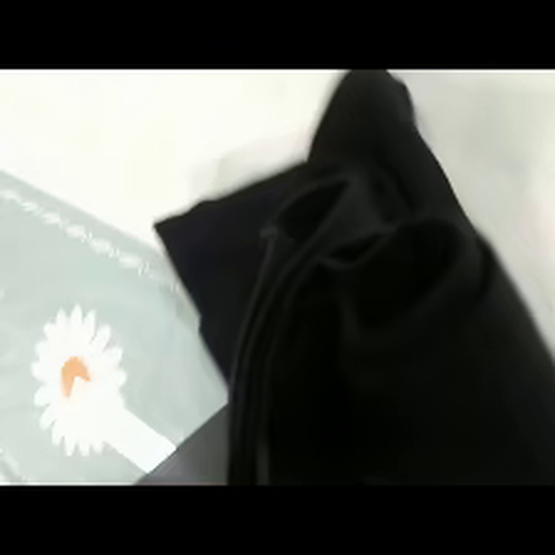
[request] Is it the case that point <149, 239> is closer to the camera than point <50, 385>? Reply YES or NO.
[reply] YES
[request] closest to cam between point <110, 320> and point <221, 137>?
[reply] point <221, 137>
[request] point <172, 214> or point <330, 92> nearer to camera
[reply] point <330, 92>
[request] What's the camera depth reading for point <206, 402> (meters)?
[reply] 0.411 meters
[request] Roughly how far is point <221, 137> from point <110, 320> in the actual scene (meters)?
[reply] 0.177 meters
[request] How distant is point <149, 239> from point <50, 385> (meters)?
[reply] 0.179 meters
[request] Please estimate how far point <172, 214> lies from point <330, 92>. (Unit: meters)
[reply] 0.134 meters
